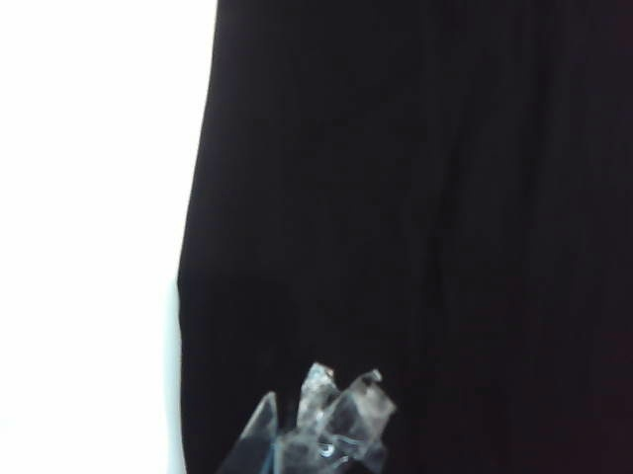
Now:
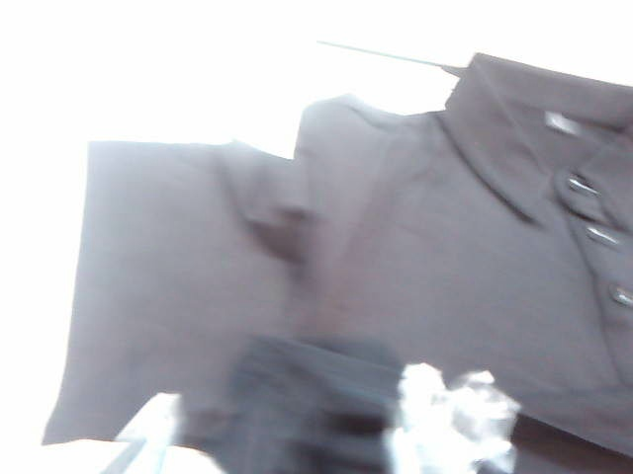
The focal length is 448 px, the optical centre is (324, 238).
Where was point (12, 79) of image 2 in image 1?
out of view
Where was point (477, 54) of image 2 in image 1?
out of view
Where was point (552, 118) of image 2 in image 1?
out of view
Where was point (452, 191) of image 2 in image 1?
out of view
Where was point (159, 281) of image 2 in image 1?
out of view
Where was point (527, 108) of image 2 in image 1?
out of view
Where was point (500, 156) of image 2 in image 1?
out of view
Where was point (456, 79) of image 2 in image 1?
out of view
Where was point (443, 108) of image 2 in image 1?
out of view
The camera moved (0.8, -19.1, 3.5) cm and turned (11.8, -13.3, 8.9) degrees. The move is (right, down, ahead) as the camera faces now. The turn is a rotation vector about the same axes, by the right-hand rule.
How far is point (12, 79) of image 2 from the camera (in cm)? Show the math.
Match in image 1: out of view, so can't triangulate
Estimated depth ~ 28.4 cm
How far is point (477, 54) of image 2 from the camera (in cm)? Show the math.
Match in image 1: out of view, so can't triangulate
Estimated depth ~ 38.5 cm
